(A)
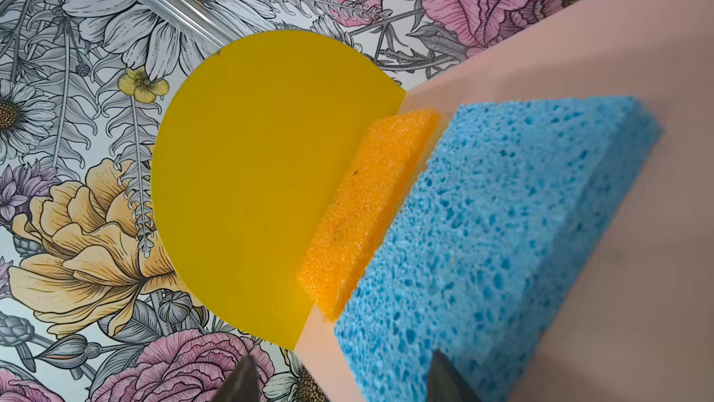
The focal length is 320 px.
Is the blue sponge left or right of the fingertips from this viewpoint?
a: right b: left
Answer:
a
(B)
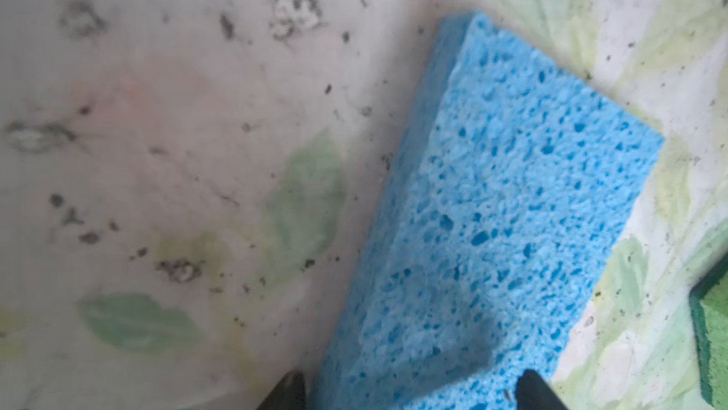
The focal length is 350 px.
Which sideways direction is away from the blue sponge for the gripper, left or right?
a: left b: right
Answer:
a
